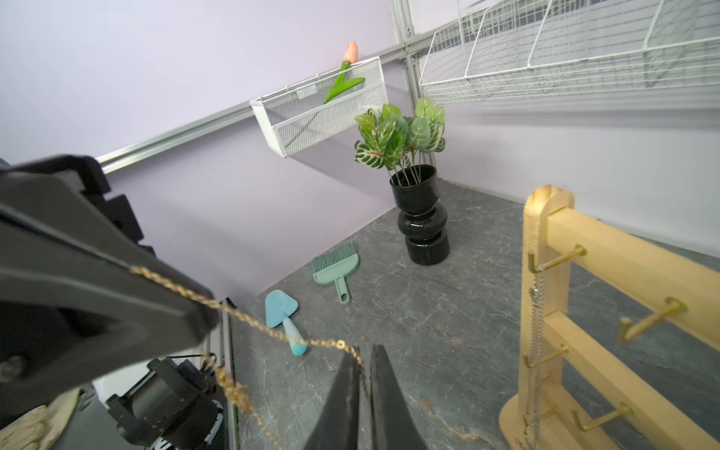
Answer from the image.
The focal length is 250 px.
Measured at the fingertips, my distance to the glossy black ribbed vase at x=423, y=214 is 0.42 m.
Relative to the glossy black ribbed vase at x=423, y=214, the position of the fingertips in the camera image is lower.
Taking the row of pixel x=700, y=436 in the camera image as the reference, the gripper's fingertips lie above it.
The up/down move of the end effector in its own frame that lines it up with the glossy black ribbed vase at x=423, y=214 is 0.12 m down.
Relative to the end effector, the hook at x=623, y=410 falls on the right.
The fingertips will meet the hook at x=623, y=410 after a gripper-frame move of 0.15 m right, 0.07 m down and 0.02 m forward.
